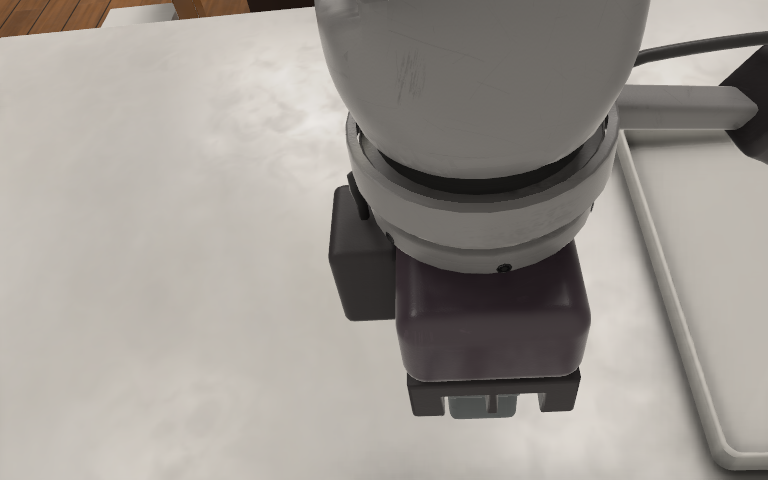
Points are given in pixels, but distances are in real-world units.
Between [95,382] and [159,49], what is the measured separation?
1.189 feet

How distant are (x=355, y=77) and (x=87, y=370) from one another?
1.123 feet

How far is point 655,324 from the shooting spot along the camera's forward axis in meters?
0.37

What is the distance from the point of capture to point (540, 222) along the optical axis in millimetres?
149

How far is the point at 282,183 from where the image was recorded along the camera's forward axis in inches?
19.15

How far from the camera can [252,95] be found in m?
0.56

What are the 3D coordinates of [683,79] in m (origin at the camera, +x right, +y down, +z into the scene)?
(0.237, -0.127, 0.508)

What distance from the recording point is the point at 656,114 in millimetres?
168

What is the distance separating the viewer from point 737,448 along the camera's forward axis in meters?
0.32

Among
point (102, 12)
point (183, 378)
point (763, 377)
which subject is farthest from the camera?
point (102, 12)

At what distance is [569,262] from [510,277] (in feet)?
0.05

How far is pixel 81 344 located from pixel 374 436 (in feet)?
0.67

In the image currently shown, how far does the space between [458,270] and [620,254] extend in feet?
0.90

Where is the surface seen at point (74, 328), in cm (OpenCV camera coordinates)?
(-20.3, 5.8, 42.2)

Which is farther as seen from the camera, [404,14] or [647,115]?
[647,115]

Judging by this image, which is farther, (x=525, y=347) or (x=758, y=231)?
(x=758, y=231)

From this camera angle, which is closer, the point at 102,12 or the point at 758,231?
the point at 758,231

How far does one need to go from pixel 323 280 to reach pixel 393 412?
0.345ft

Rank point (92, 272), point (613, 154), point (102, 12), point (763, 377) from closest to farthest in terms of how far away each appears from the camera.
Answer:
1. point (613, 154)
2. point (763, 377)
3. point (92, 272)
4. point (102, 12)

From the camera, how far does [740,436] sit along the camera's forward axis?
0.33 meters

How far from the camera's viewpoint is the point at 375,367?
377mm

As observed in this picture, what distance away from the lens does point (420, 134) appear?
5.24 inches

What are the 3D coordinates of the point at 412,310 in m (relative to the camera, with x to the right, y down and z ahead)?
(0.007, 0.018, 0.163)
